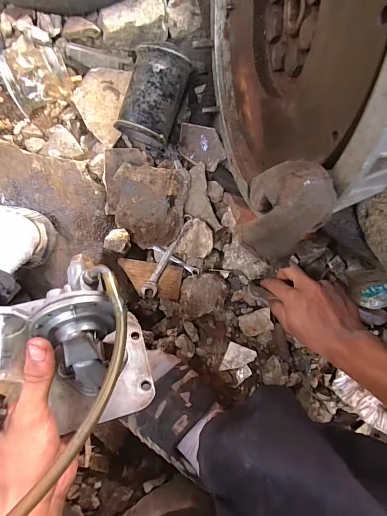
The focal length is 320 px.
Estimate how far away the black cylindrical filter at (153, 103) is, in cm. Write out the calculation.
Edges: (169, 44), (135, 146)
Physical size across the view ≈ 15.4 cm
Size in pixels = √((169 - 135)² + (146 - 44)²) = 108 px
Distance = focal length × physical size / size in pixels = 320 × 15.4 / 108 = 45.6 cm
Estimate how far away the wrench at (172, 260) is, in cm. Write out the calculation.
Edges: (153, 252), (199, 269)
Physical size across the view ≈ 7.6 cm
Size in pixels = √((199 - 153)² + (269 - 252)²) = 49 px
Distance = focal length × physical size / size in pixels = 320 × 7.6 / 49 = 49.6 cm
